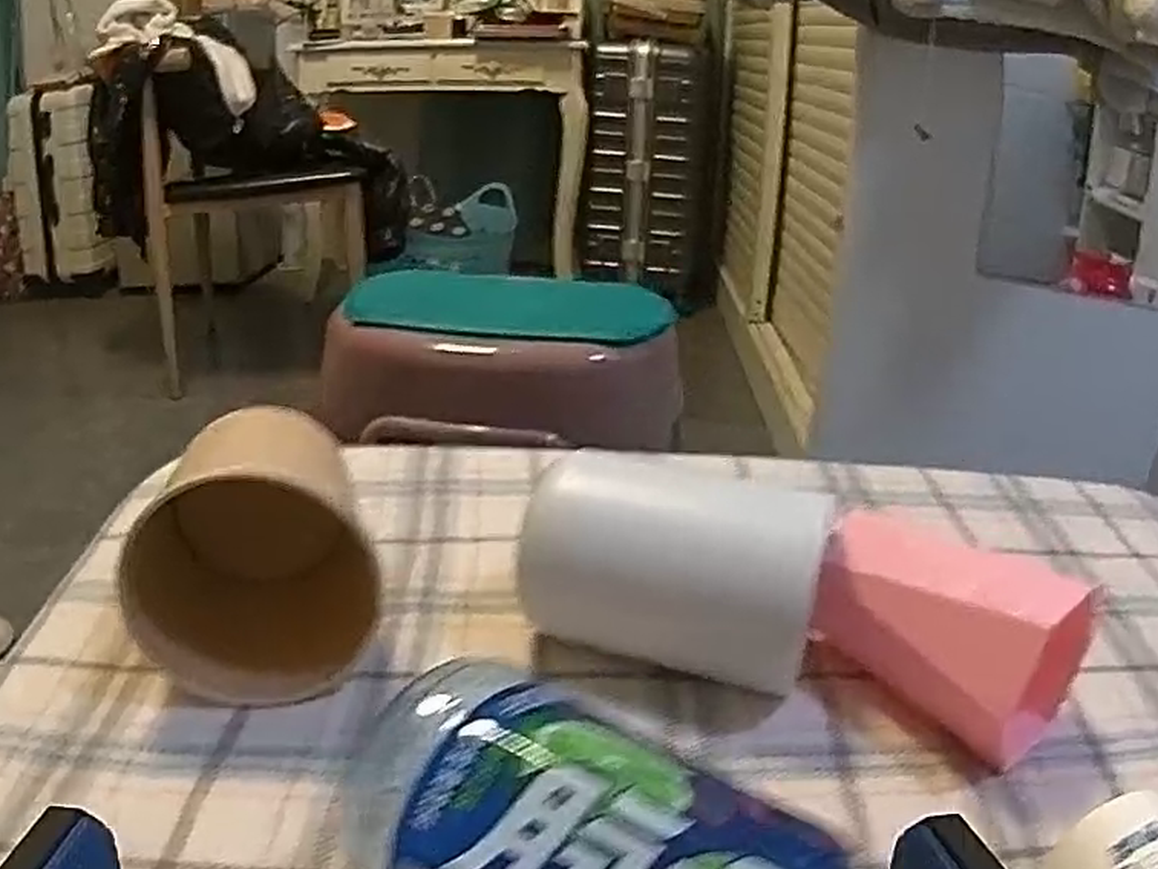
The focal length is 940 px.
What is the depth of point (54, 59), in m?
2.585
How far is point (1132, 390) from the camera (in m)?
1.231
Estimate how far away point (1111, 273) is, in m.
1.264
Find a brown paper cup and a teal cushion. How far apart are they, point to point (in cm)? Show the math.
Brown paper cup: at (250, 584), depth ~ 36.4 cm
Teal cushion: at (412, 301), depth ~ 87.5 cm
Offset in the image plane ~ 25.2 cm
Depth offset = 87.5 - 36.4 = 51.1 cm
Distance = sqrt(offset in the image plane**2 + depth offset**2) = sqrt(25.2**2 + 51.1**2) = 57.0 cm
